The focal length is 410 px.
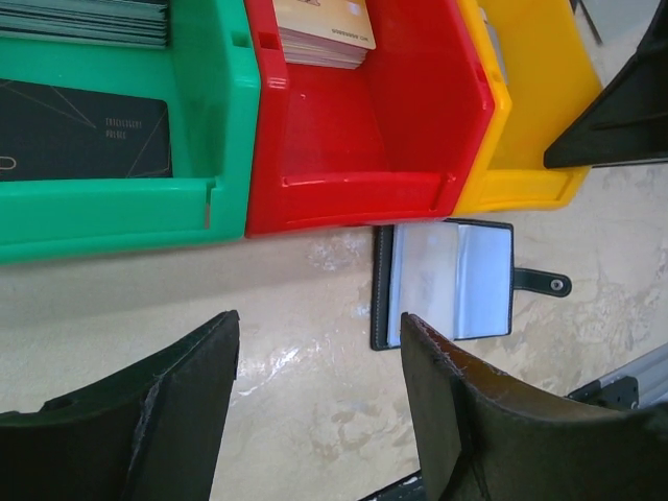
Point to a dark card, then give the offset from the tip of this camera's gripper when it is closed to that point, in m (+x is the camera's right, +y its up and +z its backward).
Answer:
(84, 130), offset (-0.111, 0.081, -0.038)

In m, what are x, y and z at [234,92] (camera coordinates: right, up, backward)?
(-0.034, 0.052, -0.130)

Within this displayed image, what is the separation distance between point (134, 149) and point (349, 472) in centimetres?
25.3

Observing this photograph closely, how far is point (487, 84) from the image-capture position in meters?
0.192

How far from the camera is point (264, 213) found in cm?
16.9

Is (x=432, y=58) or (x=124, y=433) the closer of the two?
(x=124, y=433)

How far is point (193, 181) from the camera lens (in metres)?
0.148

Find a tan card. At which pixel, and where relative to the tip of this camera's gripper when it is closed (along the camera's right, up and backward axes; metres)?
[321, 27], offset (-0.002, 0.151, -0.078)

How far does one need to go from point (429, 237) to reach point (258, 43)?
21.4 cm

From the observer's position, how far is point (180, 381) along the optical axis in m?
0.091

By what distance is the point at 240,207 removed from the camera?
0.528 ft

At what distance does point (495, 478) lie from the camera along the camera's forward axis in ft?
0.204

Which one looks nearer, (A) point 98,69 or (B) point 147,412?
(B) point 147,412

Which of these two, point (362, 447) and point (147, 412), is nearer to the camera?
point (147, 412)

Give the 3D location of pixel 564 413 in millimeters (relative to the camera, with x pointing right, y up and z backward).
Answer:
(34, -24, -61)

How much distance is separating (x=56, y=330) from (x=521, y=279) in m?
0.364

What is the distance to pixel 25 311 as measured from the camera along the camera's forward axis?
0.193 metres

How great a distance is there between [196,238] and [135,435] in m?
0.101

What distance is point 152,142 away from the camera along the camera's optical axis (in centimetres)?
19.8
